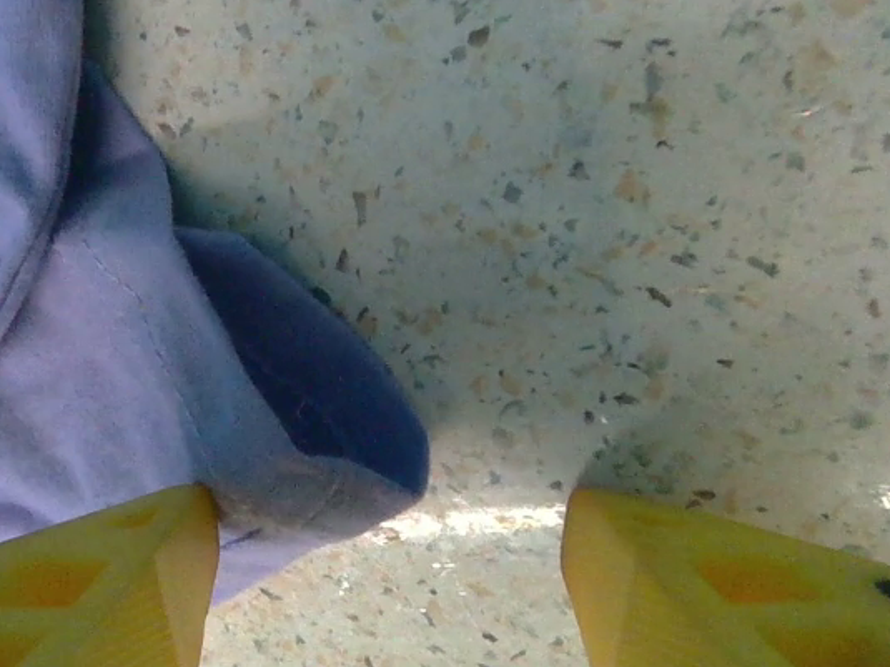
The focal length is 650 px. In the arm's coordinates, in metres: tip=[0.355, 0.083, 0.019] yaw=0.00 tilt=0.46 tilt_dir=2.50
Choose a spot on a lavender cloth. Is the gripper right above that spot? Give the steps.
Lavender cloth: pixel (64, 353)
Going straight down, the gripper lands at: (392, 516)
Gap right in the picture ~ -0.060 m
Gap up in the picture ~ 0.019 m
Picture right, in the arm's axes = (cos(yaw), sin(yaw)) = (cos(0.00), sin(0.00)) = (1.000, 0.000)
Picture up, in the arm's axes = (-sin(yaw), cos(yaw)) = (0.000, 1.000)
Move = gap right * picture right + gap up * picture up = -0.060 * (1.000, 0.000) + 0.019 * (0.000, 1.000) = (-0.060, 0.019) m
Goal = tip + move = (0.355, 0.083) + (-0.060, 0.019) = (0.295, 0.102) m
Distance to move = sqrt((-0.060)**2 + 0.019**2) = 0.063 m
Lined up (within 0.02 m)? 0.063 >= 0.02, so no
